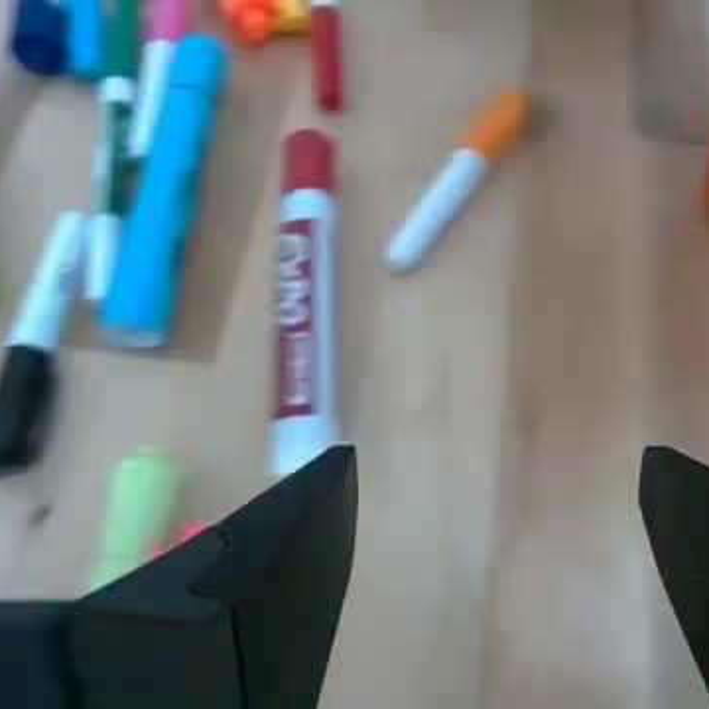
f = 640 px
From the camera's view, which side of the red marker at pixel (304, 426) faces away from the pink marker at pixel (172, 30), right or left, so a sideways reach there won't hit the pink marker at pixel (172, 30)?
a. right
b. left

a. right

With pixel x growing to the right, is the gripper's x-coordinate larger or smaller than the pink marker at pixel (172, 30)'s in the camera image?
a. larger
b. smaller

a. larger

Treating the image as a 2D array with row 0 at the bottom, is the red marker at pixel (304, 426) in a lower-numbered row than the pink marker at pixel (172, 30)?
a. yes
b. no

a. yes

